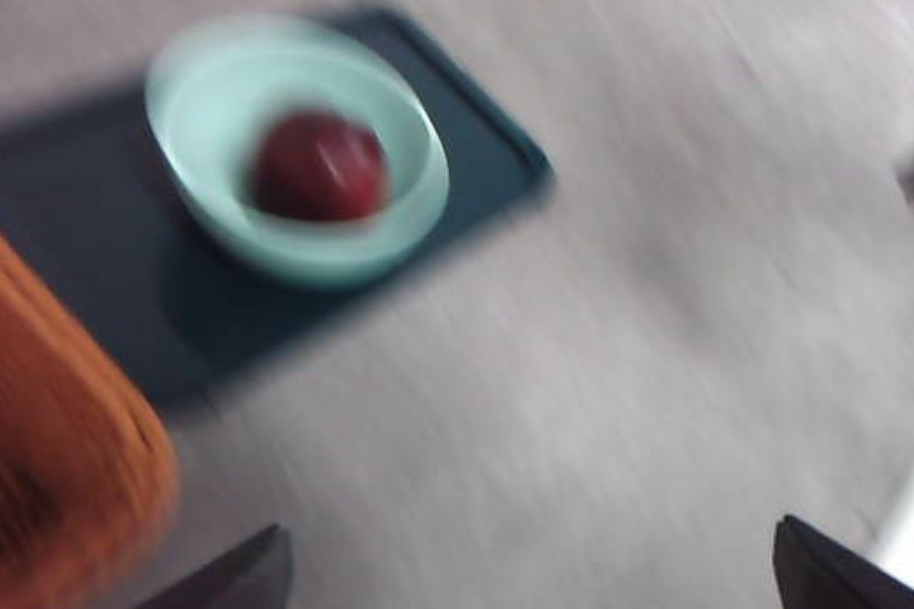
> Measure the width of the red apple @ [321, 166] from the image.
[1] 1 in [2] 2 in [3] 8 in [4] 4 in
2
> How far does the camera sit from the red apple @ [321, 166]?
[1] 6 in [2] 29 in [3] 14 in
3
